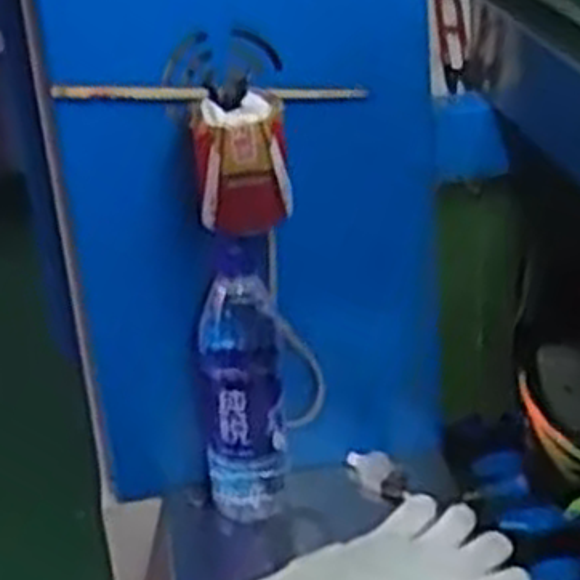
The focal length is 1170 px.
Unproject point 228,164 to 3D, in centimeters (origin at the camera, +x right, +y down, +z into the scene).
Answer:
(-4.2, -8.6, 79.1)

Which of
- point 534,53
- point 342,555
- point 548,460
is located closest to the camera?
point 534,53

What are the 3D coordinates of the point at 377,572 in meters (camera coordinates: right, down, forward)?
(0.062, 0.199, 0.849)

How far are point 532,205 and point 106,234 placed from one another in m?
0.333

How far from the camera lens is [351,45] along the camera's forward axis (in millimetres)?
897

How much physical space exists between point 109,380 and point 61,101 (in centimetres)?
24.9

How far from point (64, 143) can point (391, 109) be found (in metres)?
0.257

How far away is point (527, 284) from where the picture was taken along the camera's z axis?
1015mm

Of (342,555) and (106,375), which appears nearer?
(342,555)

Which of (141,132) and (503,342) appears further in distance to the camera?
(503,342)

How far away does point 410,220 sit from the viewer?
960 mm

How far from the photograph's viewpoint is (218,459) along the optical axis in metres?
0.925

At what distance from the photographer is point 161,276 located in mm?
896

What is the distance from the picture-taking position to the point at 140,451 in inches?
38.45

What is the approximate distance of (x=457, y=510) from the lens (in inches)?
35.47

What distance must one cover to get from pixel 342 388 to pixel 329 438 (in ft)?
0.140

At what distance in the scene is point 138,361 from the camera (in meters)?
0.948

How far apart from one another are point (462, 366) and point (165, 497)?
0.271 meters

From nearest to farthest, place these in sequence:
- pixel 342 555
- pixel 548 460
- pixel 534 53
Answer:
pixel 534 53, pixel 342 555, pixel 548 460

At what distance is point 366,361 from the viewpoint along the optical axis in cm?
99.5

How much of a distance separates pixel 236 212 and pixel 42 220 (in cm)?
24.1

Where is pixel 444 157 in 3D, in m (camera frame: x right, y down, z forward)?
(0.122, -0.105, 0.921)
